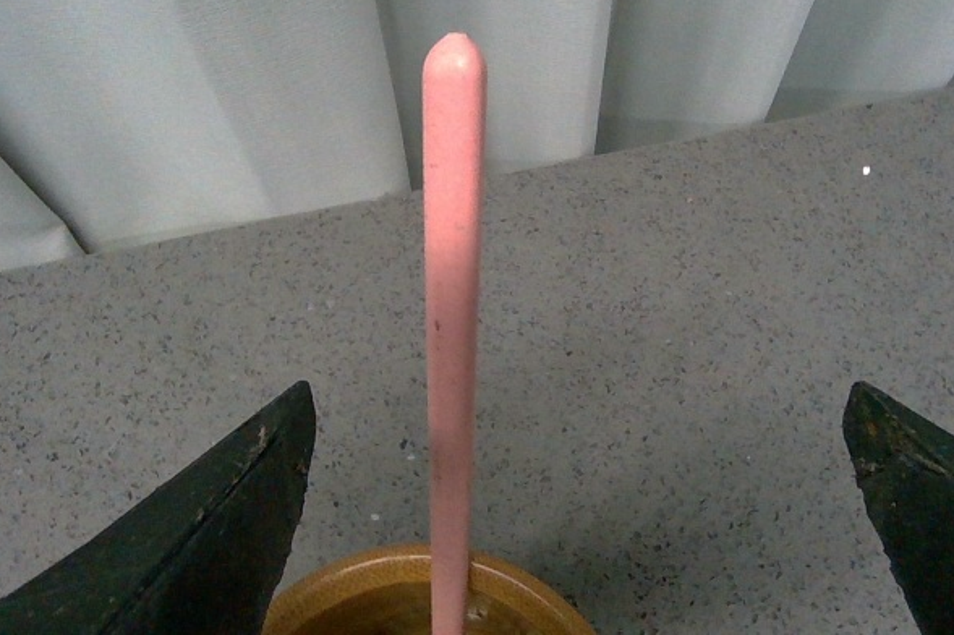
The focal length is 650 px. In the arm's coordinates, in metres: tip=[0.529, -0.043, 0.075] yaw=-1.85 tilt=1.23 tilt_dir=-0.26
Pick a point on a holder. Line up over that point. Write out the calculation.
Holder: pixel (402, 601)
Going straight down, the gripper lands at: (554, 622)
Gap right in the image ≈ -0.031 m
Gap up in the image ≈ -0.019 m, ignoring height (the point only appears above the landing spot because of the viewpoint)
Image right, in the arm's axes = (cos(yaw), sin(yaw)) = (cos(-1.85), sin(-1.85)) = (-0.276, -0.961)
Image up, in the arm's axes = (-sin(yaw), cos(yaw)) = (0.961, -0.276)
Move = gap right · image right + gap up · image up = -0.031 · (-0.276, -0.961) + (-0.019) · (0.961, -0.276) = (-0.010, 0.035) m
Target = tip + move = (0.529, -0.043) + (-0.010, 0.035) = (0.519, -0.008) m
Distance to move = √((-0.010)² + 0.035²) = 0.036 m
Lined up before the move (within 0.02 m)? 0.036 ≥ 0.02, so no
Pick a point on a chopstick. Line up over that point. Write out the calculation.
Chopstick: pixel (452, 313)
Going straight down, the gripper lands at: (554, 622)
Gap right in the image ≈ -0.016 m
Gap up in the image ≈ 0.004 m
Image right, in the arm's axes = (cos(yaw), sin(yaw)) = (cos(-1.85), sin(-1.85)) = (-0.276, -0.961)
Image up, in the arm's axes = (-sin(yaw), cos(yaw)) = (0.961, -0.276)
Move = gap right · image right + gap up · image up = -0.016 · (-0.276, -0.961) + 0.004 · (0.961, -0.276) = (0.008, 0.014) m
Target = tip + move = (0.529, -0.043) + (0.008, 0.014) = (0.537, -0.029) m
Distance to move = √(0.008² + 0.014²) = 0.016 m
Lined up before the move (within 0.02 m)? 0.016 < 0.02, so yes
